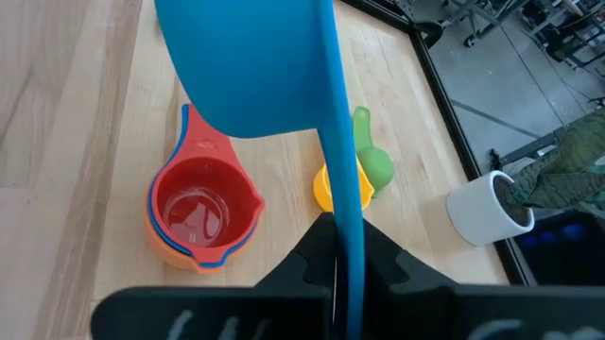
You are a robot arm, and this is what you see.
Along the camera's viewing axis, the spot at pixel column 375, row 261 is 7 centimetres out.
Measured from the camera, the farther of the bowl seen at column 194, row 203 and the spot at pixel column 489, row 34 is the spot at pixel column 489, row 34.
As far as I can tell, the spot at pixel column 42, row 246 is 21 centimetres from the camera.
